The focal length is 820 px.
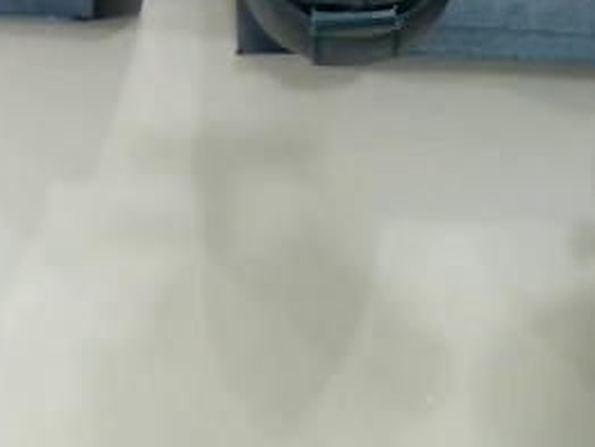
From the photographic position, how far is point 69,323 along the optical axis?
384 millimetres

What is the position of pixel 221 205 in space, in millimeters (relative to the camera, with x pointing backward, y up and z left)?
(-376, 9, 35)

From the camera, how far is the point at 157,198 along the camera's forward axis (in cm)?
37.8

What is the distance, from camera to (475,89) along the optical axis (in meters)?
0.364

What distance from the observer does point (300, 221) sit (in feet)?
1.223

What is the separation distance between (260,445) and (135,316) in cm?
8.5

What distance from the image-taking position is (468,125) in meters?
0.365

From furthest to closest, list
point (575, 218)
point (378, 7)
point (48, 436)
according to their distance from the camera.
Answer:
point (48, 436)
point (575, 218)
point (378, 7)

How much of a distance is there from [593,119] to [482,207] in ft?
0.220

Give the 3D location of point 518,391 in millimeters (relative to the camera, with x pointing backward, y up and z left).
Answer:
(-366, -77, -103)

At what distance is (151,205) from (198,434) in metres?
0.111

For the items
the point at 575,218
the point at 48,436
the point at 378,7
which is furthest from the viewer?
the point at 48,436

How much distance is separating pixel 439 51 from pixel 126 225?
166mm

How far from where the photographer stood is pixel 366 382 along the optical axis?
37.2 centimetres

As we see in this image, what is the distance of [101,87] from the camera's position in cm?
37.9

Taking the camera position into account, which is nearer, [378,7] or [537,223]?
[378,7]

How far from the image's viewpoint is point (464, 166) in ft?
1.198

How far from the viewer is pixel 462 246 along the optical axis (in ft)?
1.203

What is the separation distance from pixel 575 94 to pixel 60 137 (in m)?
0.241

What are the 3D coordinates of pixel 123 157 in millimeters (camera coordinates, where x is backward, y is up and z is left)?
(-379, 32, 81)

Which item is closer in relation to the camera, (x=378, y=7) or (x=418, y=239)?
(x=378, y=7)

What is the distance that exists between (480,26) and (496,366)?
6.17 inches
